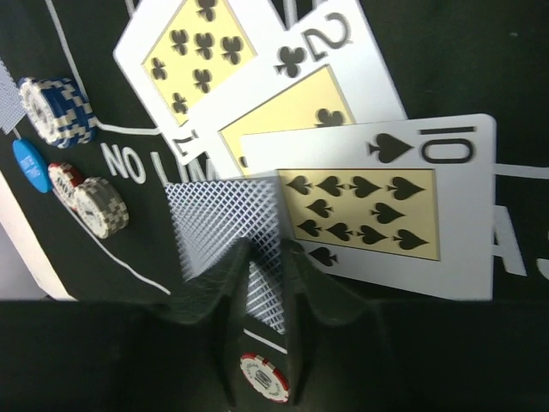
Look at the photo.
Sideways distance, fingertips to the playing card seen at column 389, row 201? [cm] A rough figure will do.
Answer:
Just about 4 cm to the right.
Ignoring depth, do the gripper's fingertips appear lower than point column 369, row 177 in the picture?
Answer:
Yes.
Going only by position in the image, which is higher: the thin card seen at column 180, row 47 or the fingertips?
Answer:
The thin card seen at column 180, row 47 is higher in the image.
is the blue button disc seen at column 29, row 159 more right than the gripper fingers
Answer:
No
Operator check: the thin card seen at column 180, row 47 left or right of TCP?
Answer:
The thin card seen at column 180, row 47? left.
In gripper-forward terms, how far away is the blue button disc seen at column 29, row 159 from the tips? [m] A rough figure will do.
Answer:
0.13 m or so.
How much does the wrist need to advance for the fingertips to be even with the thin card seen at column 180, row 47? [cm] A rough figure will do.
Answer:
About 5 cm, forward only.
